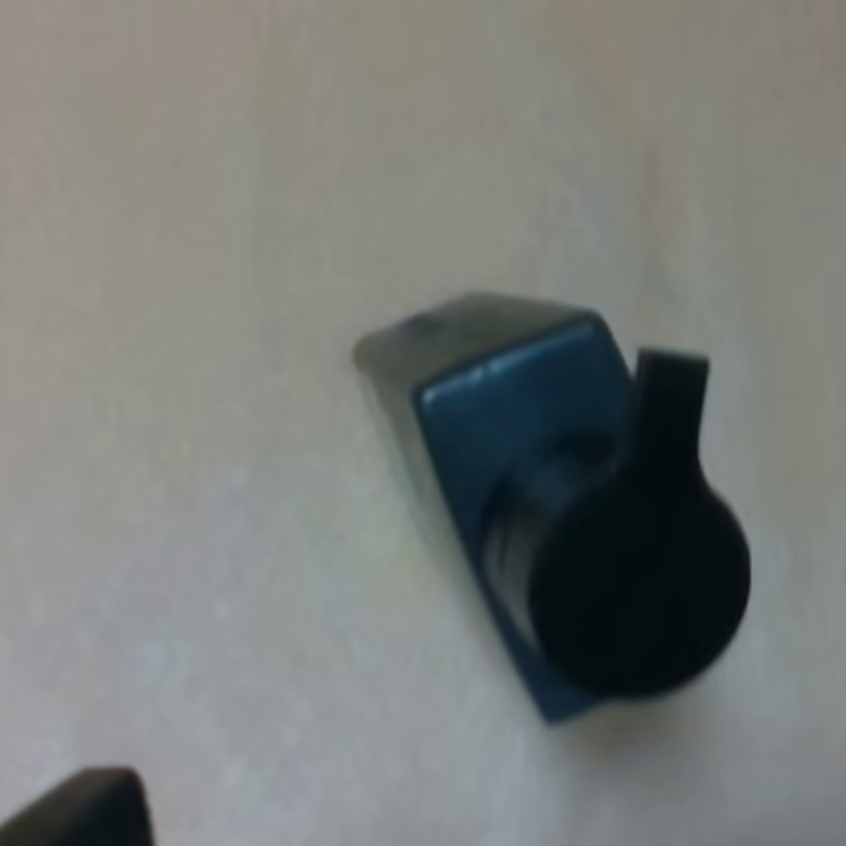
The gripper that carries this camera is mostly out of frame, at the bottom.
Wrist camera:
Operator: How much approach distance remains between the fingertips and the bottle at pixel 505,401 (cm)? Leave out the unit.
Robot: 8.6
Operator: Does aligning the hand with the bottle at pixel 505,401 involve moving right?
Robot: nope
